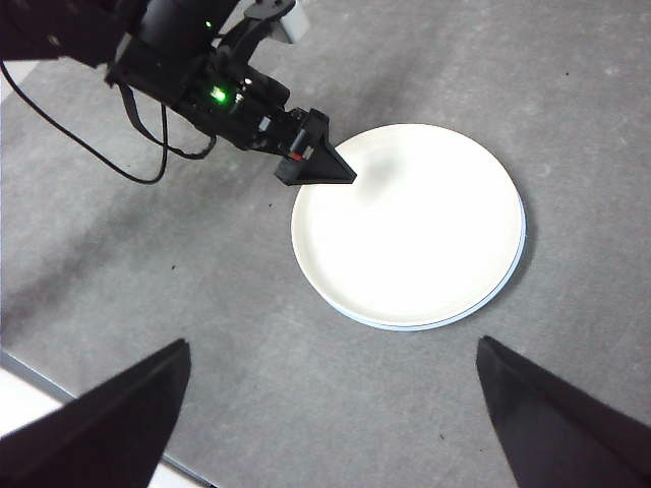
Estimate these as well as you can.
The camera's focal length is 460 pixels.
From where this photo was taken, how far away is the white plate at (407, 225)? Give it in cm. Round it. About 44 centimetres from the camera.
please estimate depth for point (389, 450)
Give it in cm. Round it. Depth: 35 centimetres.
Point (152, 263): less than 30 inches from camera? yes
